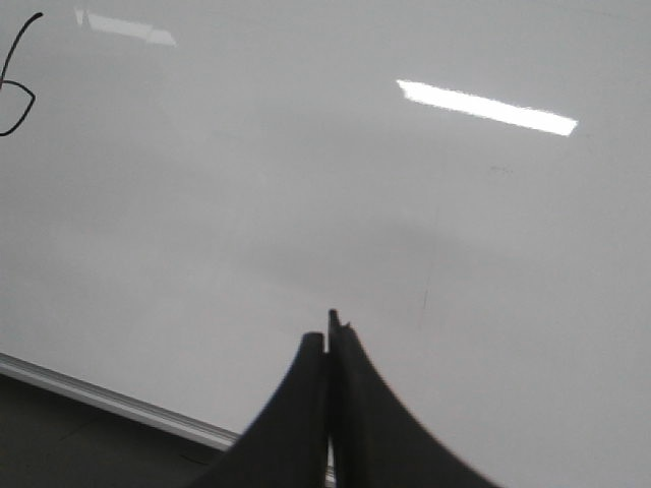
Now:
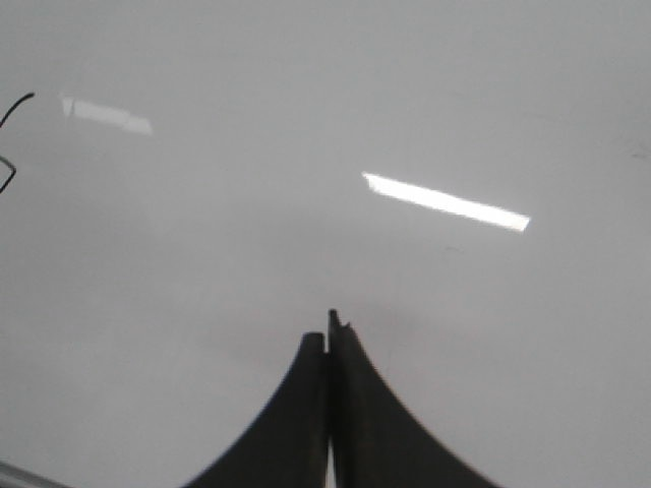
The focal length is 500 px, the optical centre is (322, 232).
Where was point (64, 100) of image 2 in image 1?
[76, 12]
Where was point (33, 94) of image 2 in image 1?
[41, 13]
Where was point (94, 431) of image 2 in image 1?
[144, 347]
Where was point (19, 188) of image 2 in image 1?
[42, 114]
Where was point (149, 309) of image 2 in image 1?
[184, 232]
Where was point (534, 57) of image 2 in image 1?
out of view
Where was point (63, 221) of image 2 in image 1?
[91, 146]
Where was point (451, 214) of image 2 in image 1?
[494, 121]
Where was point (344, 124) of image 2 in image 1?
[376, 26]
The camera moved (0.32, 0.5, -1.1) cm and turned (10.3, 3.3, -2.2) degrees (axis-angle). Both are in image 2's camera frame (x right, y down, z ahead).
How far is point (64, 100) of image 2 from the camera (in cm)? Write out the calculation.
In image 1: (76, 12)
Lens distortion: small
Corrected for the turn = (76, 12) rotated by (-10.3, -3.3, 2.2) degrees = (63, 98)
Shift in y = 98 - 100 = -2 px, too small to triangulate
Depth: about 37.8 cm
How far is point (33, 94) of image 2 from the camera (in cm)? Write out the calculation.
In image 1: (41, 13)
Lens distortion: small
Corrected for the turn = (41, 13) rotated by (-10.3, -3.3, 2.2) degrees = (28, 97)
Shift in x = 28 - 33 = -5 px, too small to triangulate
Depth: about 38.2 cm
